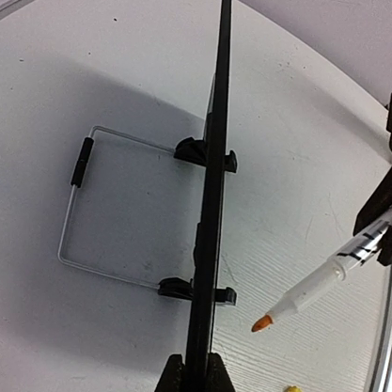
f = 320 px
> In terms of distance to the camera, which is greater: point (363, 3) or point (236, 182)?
Point (363, 3).
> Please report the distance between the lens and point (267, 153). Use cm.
42.3 cm.
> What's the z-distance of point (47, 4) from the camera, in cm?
41.6 cm.
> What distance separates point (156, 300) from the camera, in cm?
28.7 cm.
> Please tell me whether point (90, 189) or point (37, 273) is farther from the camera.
Point (90, 189).
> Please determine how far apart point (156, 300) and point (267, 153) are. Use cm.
24.5 cm.
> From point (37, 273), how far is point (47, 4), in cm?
42.2 cm.
